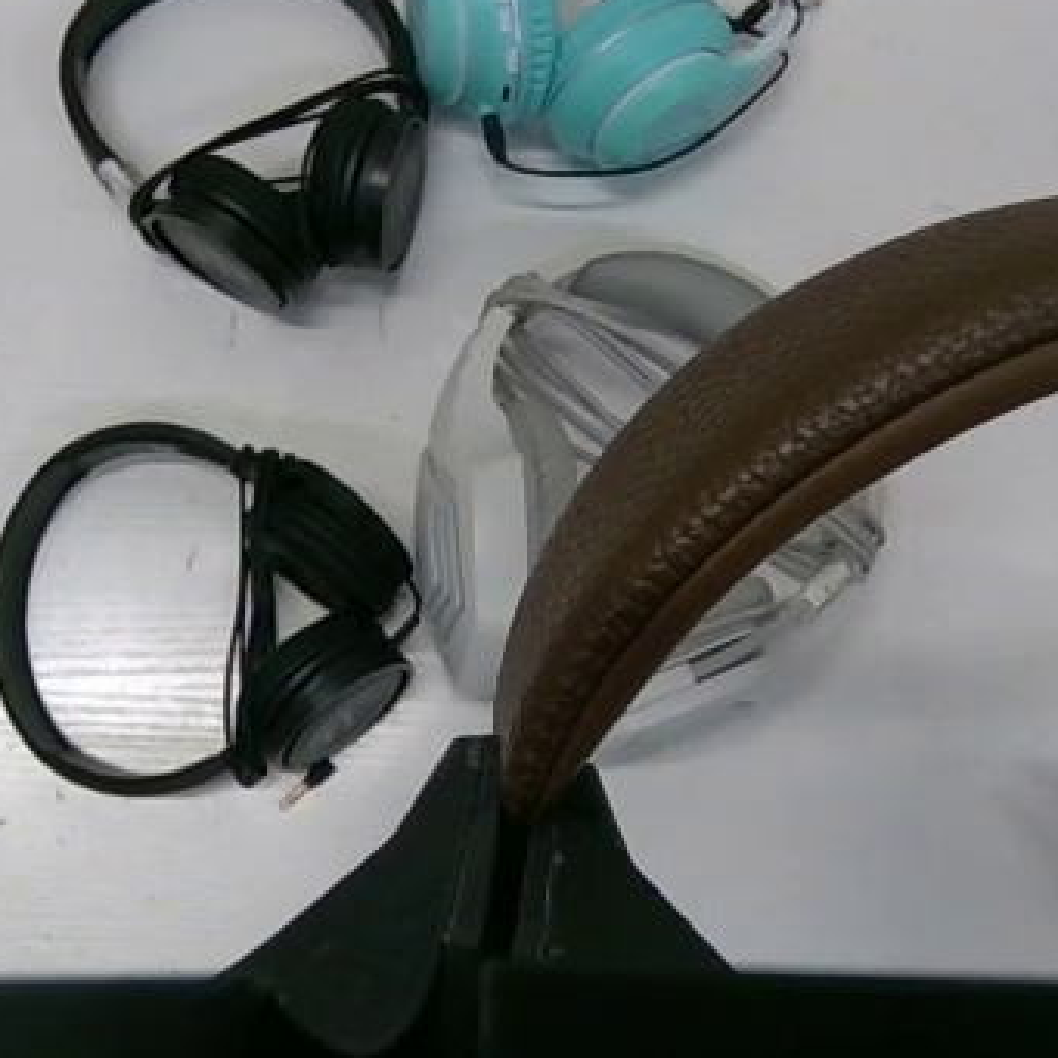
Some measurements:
which is smaller irl, the earcup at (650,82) or the headphones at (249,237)
Answer in JSON.
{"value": "earcup"}
I need the earcup at the headphones. Do I move it left or right in the picture? Answer in JSON.
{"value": "left"}
If the headphones were picked up and set down at the dark brown headband, which way would it have moved across the image: left or right? Answer in JSON.
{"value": "right"}
To get the headphones over to the dark brown headband, would it have to move closer to the camera or farther from the camera? Answer in JSON.
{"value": "closer"}
For moving the earcup to the dark brown headband, state the direction in the image: up or down. Answer in JSON.
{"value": "down"}
